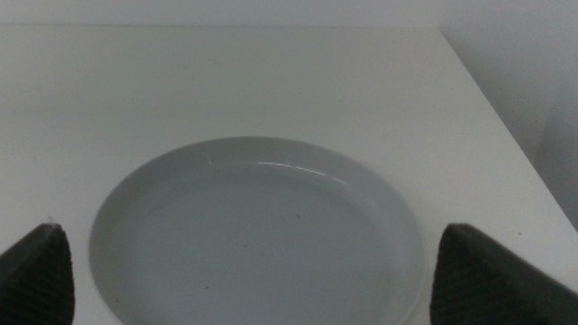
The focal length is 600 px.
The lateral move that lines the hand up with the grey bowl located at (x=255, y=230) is 13 millimetres right.
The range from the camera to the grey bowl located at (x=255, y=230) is 362 millimetres.
